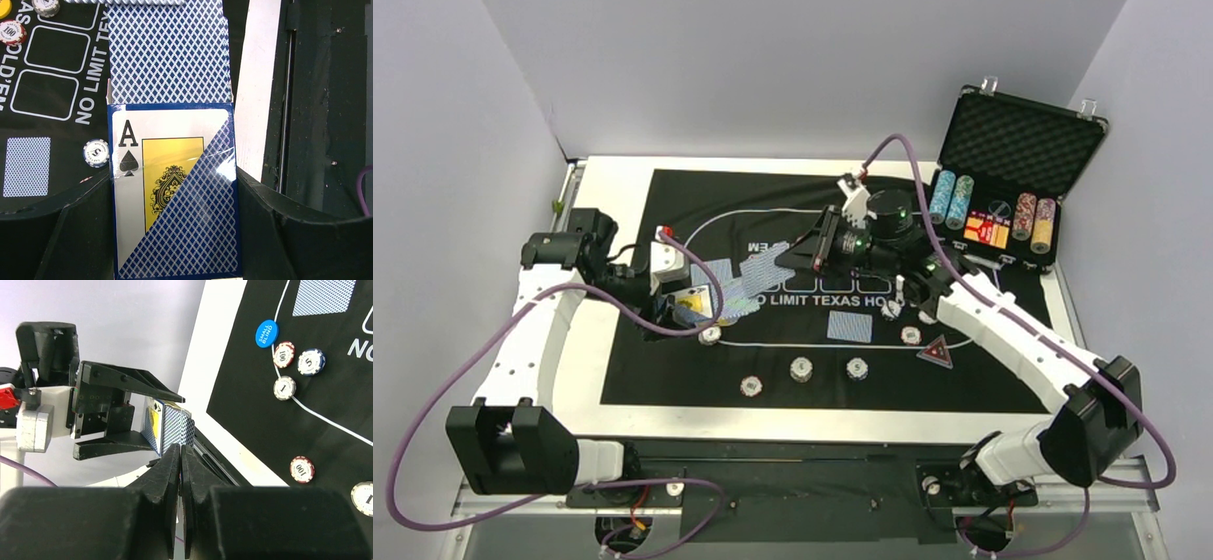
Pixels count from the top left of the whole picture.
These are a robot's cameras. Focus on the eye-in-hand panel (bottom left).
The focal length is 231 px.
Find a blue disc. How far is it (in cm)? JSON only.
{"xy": [265, 332], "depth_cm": 43.0}
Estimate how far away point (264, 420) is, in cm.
44.0
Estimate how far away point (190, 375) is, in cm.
67.0
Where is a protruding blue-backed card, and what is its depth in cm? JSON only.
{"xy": [177, 433], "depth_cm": 23.0}
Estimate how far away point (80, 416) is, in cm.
27.6
